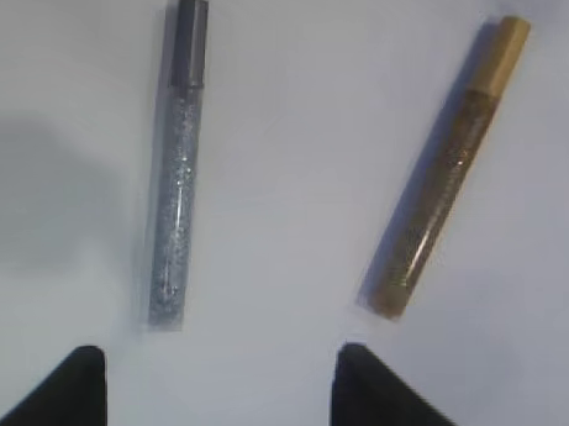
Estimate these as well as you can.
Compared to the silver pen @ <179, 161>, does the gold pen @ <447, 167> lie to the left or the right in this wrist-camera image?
right

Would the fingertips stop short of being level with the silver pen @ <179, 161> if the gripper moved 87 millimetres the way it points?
yes

